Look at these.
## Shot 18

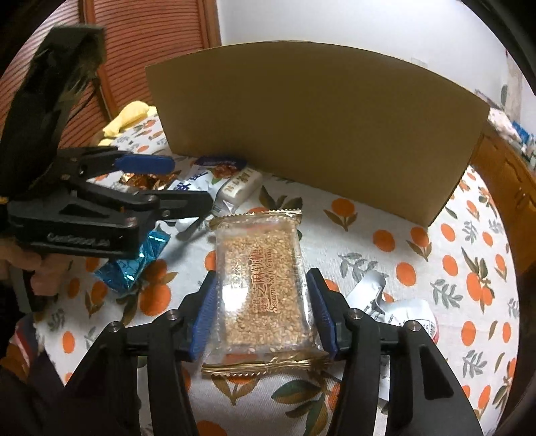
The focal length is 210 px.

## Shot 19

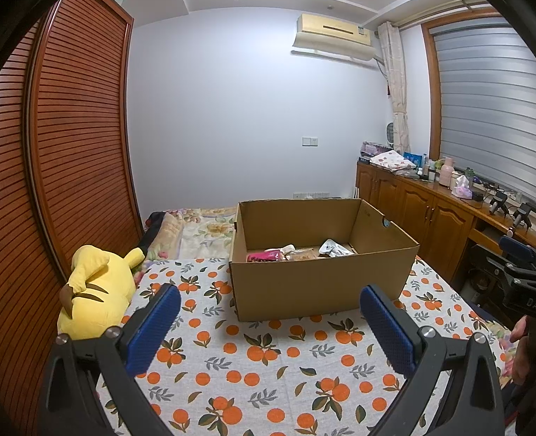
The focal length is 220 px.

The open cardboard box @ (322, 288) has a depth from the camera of 300 mm.
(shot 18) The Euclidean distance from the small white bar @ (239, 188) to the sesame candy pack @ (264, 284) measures 87 mm.
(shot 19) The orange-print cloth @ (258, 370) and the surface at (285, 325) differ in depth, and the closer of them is the orange-print cloth @ (258, 370).
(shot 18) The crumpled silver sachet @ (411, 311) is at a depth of 94 mm.
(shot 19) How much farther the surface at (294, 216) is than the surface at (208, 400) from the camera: 314 mm.
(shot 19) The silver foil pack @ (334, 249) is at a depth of 485 mm.
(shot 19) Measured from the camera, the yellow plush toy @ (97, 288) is 435 mm away.
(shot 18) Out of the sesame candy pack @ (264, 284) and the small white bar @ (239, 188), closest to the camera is the sesame candy pack.
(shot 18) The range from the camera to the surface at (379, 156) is 124 mm.
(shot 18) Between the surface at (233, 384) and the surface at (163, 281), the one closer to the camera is the surface at (233, 384).
